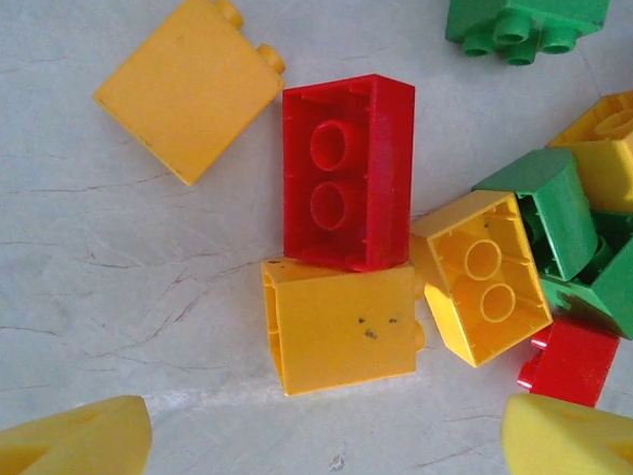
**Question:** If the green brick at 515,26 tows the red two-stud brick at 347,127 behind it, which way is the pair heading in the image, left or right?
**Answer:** right

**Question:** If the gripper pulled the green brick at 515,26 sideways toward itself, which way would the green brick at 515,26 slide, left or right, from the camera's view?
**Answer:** left

